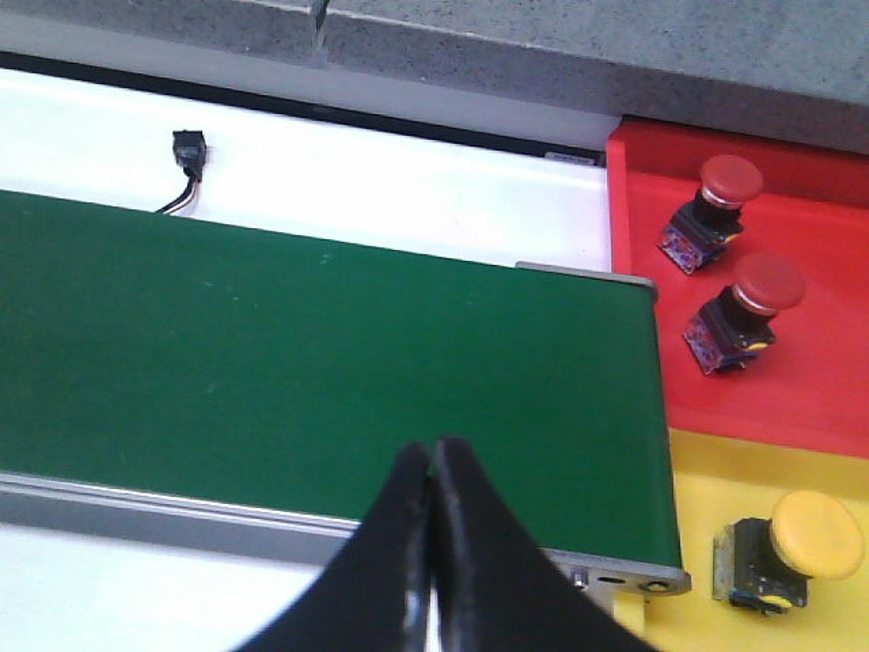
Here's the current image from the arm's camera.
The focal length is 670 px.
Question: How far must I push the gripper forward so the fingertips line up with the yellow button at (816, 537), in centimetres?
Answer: 13.5 centimetres.

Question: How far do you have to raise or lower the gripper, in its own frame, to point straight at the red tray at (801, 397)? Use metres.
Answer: Down: 0.124 metres.

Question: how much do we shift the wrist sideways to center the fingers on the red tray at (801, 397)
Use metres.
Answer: Right: 0.223 metres.

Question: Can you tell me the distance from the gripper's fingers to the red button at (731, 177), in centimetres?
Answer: 36.5 centimetres.

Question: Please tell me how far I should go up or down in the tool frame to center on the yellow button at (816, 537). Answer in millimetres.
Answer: Down: 118 millimetres.

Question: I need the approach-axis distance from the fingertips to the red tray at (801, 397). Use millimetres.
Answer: 272 millimetres.

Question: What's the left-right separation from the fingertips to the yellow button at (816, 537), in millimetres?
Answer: Right: 158 millimetres.

